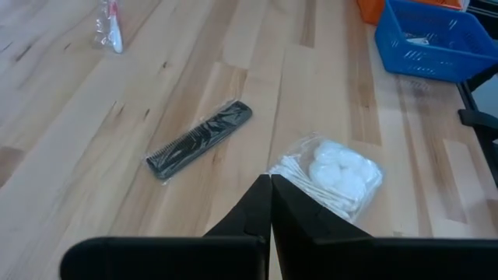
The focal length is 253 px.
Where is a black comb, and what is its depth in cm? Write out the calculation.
Pixel: (199, 140)
Edge pixels: (152, 171), (249, 107)
Span in pixels = √((249 − 152)² + (171 − 107)²) = 116 px
Real span ≈ 12.7 cm
Depth = focal length × real span ÷ span in pixels = 253 × 12.7 ÷ 116 = 27.7 cm
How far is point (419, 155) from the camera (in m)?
0.303
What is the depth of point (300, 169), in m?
0.254
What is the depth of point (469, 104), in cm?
37.2
